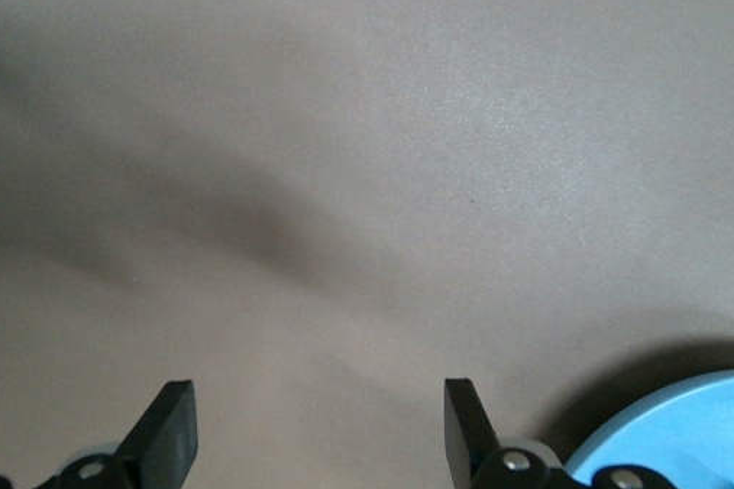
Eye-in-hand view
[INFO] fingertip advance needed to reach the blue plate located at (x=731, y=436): 87 millimetres.
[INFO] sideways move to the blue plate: Right: 187 millimetres.
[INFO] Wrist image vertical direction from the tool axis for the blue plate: Down.
